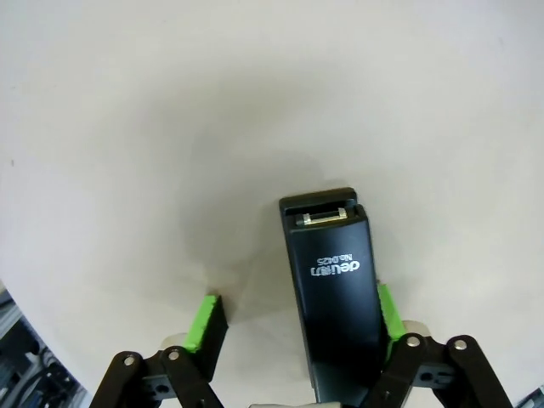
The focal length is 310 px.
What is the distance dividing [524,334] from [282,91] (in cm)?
24.1

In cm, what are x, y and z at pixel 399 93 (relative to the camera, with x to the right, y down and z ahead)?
(5.3, -4.8, 11.4)

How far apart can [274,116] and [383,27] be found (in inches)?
2.35

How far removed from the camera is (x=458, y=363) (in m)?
0.077

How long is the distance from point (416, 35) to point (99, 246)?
180 millimetres

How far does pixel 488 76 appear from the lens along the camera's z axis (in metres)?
0.109

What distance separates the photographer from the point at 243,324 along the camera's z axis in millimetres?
155

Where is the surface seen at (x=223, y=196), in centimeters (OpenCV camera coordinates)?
(-2.1, -0.5, 13.1)

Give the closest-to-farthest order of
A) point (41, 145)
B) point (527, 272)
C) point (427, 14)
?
point (427, 14) → point (41, 145) → point (527, 272)

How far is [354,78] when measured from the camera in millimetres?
113

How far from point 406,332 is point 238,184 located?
8.9 centimetres

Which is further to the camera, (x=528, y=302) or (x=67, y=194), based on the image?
(x=528, y=302)

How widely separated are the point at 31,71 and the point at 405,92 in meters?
0.177

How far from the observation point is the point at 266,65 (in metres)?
0.112

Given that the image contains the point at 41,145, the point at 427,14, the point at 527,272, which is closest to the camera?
the point at 427,14

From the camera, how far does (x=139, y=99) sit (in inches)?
4.60

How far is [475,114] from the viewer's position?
115mm

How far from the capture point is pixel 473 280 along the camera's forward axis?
0.145 meters

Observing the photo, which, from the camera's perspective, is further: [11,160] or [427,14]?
[11,160]

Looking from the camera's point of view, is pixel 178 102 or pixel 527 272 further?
pixel 527 272

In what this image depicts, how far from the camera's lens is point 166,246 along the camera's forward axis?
0.459ft

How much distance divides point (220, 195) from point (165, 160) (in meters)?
0.028

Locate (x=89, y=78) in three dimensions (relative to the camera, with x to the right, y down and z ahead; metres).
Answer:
(-0.082, -0.058, 0.113)
